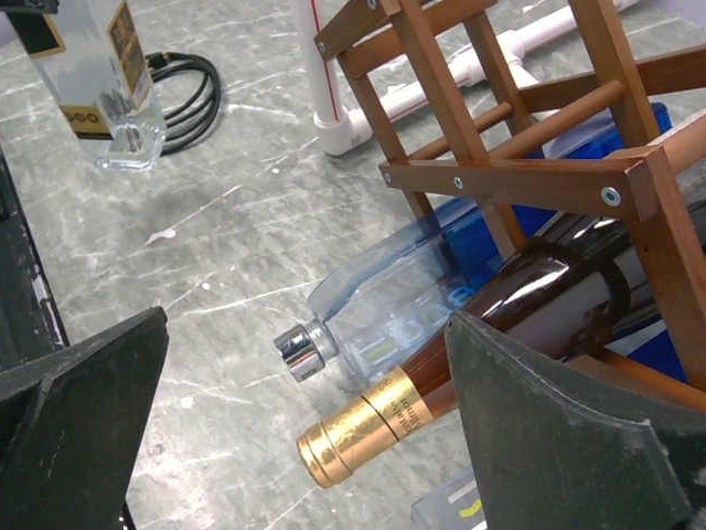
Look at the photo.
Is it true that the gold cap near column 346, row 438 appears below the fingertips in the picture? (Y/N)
Y

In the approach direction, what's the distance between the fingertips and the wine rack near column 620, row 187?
4.2 centimeters

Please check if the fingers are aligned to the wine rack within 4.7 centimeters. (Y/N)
N

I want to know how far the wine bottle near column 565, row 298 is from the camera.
22.0 centimeters

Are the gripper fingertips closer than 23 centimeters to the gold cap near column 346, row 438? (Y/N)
Y

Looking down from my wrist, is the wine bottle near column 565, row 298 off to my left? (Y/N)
N

